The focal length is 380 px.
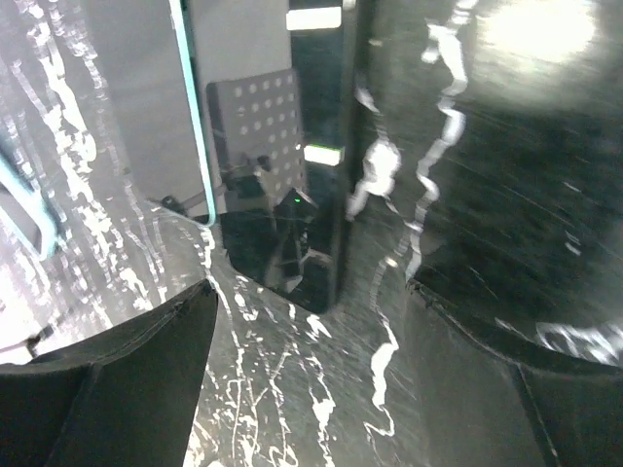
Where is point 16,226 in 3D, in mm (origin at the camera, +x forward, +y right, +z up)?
(406, -319, 12)

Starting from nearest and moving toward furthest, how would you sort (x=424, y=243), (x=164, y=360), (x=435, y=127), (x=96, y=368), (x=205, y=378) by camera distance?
(x=96, y=368)
(x=164, y=360)
(x=435, y=127)
(x=424, y=243)
(x=205, y=378)

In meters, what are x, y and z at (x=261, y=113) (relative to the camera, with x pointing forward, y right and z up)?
(0.155, -0.021, 0.050)

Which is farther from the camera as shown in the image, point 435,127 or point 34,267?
point 34,267

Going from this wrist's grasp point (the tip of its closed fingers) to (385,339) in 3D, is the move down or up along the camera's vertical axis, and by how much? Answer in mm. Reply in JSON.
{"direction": "down", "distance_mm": 26}

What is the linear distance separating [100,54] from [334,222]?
15.8 centimetres

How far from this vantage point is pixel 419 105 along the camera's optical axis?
0.385ft

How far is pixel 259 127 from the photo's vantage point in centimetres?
15.9

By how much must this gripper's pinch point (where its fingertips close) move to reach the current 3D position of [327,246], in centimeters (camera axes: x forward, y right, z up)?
(1.6, 0.8, 1.6)

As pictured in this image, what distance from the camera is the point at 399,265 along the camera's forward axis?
0.15 m

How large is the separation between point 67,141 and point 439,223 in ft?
0.87

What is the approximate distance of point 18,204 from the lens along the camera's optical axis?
0.37m

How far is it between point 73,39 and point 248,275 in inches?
6.40

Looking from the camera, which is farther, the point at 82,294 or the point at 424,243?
the point at 82,294

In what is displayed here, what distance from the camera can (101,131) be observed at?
0.772 ft

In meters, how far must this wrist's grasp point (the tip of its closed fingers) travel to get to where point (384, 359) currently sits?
0.06

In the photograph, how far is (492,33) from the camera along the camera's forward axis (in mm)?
98

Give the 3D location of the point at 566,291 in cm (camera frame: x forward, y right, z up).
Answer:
(11.7, 7.8, -1.7)

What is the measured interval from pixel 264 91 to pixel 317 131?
1.11 inches

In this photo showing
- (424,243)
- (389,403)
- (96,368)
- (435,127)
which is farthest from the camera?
(389,403)

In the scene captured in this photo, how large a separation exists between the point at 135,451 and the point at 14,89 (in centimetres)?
31.4

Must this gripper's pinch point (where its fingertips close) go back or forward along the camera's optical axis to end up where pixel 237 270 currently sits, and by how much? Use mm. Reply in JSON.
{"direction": "forward", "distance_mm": 66}

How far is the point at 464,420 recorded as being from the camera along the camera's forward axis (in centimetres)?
8.9

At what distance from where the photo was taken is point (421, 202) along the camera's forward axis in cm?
13.2

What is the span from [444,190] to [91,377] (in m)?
0.11

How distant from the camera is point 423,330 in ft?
0.39

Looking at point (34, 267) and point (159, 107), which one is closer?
point (159, 107)
